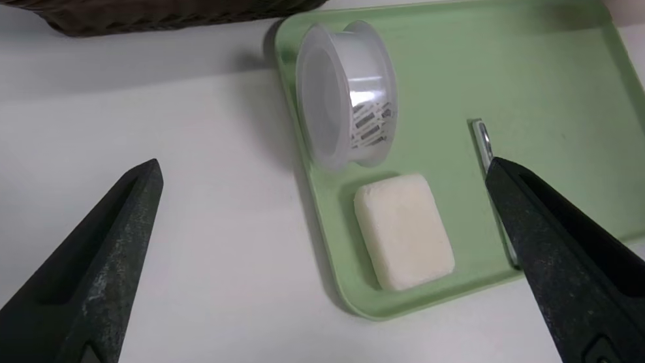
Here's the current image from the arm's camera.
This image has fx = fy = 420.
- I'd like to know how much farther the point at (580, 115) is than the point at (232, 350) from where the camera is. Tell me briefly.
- Roughly 14.2 centimetres.
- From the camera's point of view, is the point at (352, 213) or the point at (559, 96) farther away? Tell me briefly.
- The point at (559, 96), by depth.
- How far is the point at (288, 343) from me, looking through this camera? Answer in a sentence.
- Its depth is about 31.4 centimetres.
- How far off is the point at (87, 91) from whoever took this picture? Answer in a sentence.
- The camera is 31.8 centimetres from the point at (87, 91).
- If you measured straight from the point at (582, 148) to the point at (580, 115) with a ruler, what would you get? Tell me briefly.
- About 3.6 centimetres, straight-line.
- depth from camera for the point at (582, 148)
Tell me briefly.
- Roughly 43.4 centimetres.
